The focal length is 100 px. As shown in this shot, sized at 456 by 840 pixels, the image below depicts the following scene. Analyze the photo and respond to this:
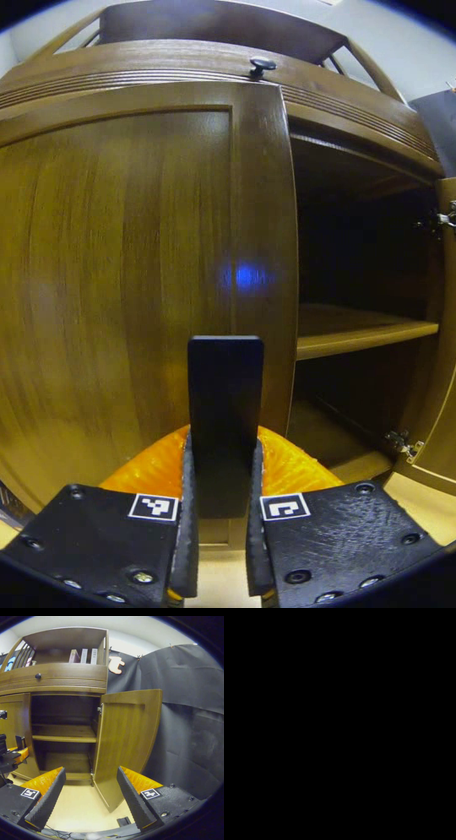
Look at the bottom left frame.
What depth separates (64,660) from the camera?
1.906 ft

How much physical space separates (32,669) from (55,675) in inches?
5.03

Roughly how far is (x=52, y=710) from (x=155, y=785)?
30.13 inches

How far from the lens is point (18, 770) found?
0.32 m

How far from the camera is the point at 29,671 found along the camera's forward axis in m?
0.25

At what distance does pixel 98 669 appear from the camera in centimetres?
35.0

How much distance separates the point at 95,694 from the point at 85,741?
0.23 metres

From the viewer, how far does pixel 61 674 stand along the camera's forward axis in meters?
0.31

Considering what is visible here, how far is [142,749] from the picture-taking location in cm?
19.6

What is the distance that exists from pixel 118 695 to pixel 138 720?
0.11m

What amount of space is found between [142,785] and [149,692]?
173mm

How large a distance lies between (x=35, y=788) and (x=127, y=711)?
0.25 meters

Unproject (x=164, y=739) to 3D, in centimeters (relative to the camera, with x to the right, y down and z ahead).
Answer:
(45.5, 10.4, 77.5)

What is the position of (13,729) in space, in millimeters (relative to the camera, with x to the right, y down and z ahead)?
(-422, 6, 273)

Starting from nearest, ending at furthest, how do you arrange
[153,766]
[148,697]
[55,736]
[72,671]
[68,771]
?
[148,697]
[72,671]
[55,736]
[68,771]
[153,766]

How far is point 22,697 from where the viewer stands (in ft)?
0.85

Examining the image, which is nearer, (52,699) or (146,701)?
(146,701)

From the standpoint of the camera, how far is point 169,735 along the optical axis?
0.73 meters

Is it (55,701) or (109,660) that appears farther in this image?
(109,660)

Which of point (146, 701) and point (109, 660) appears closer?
point (146, 701)

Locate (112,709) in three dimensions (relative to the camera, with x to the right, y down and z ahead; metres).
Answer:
(0.003, -0.068, 0.313)

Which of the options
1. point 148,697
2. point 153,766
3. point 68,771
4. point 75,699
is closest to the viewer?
point 148,697

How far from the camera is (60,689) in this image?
12.66 inches
